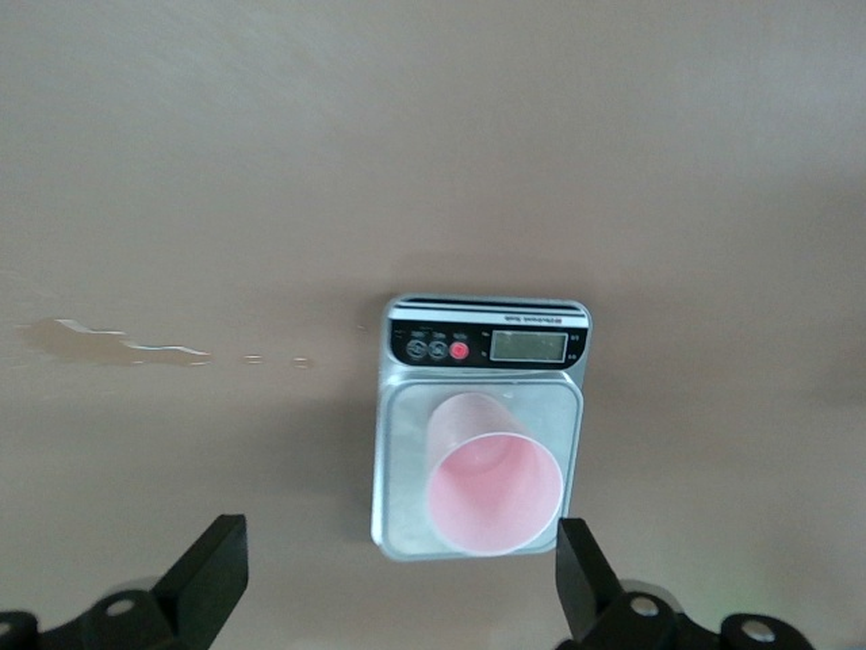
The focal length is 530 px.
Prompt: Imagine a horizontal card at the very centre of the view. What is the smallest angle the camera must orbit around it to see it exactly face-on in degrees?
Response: 19

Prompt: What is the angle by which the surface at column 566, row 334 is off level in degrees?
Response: 7

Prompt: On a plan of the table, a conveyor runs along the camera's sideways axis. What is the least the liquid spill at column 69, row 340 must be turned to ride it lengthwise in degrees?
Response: 18

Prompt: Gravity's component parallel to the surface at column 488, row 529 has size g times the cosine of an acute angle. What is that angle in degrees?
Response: 31

